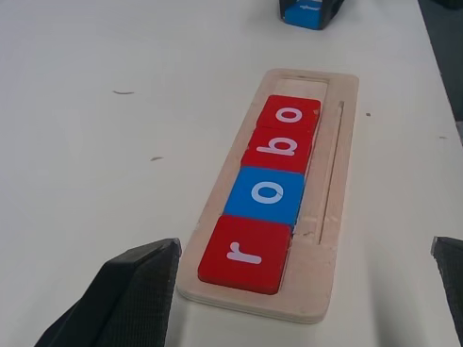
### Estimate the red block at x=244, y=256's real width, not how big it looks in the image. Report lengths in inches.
1.3 inches

